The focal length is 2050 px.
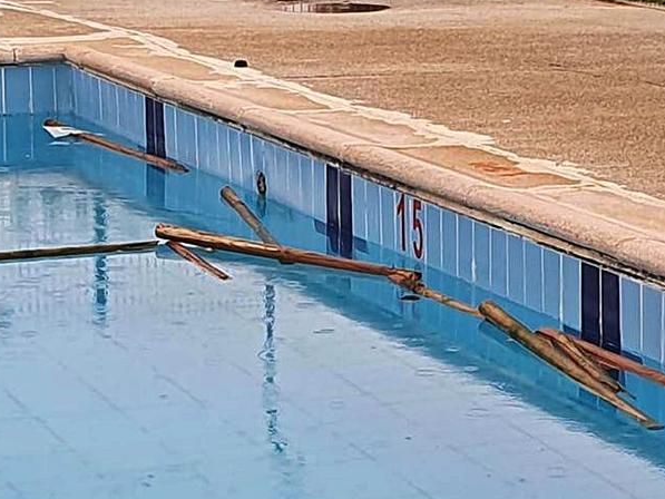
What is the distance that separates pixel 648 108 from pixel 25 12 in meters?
4.70

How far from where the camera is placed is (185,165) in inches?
308

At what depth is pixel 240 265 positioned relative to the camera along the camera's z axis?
620cm

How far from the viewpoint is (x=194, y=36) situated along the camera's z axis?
9.57 meters

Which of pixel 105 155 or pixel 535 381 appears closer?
pixel 535 381

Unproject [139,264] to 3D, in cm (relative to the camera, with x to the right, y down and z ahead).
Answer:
(-59, 5, 623)

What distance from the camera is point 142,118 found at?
8210mm

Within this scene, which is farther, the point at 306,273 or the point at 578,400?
the point at 306,273

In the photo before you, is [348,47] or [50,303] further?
[348,47]

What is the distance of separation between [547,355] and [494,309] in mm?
330

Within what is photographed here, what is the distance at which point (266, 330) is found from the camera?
17.9 ft

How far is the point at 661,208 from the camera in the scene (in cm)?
521

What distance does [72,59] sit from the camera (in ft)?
29.5

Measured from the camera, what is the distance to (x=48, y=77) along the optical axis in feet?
30.1

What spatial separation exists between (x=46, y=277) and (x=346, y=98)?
5.71 feet

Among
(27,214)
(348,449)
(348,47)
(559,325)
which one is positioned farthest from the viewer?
(348,47)

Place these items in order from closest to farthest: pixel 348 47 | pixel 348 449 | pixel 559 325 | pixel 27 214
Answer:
pixel 348 449
pixel 559 325
pixel 27 214
pixel 348 47

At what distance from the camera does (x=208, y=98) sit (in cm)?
739

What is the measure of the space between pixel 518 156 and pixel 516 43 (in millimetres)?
3253

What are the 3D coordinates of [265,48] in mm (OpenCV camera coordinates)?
(-295, -887, 9050)

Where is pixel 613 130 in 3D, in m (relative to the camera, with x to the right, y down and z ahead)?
(0.90, -0.38, 6.64)

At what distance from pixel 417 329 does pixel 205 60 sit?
3.32 metres

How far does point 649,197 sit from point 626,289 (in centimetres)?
64
